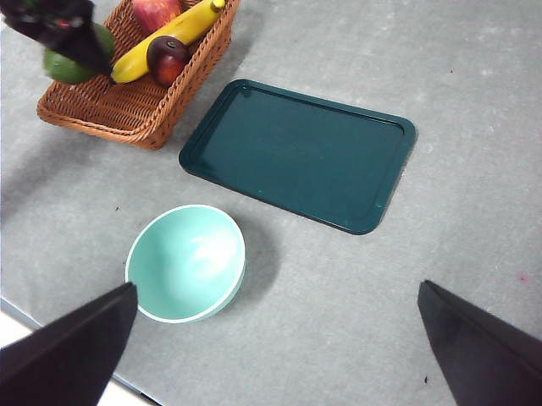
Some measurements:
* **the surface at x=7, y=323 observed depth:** 43.3 centimetres
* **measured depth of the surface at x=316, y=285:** 39.2 centimetres
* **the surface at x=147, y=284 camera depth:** 38.5 centimetres
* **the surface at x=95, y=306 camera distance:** 10.3 centimetres
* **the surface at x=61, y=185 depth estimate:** 51.8 centimetres
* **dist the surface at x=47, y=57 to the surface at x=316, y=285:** 40.1 centimetres
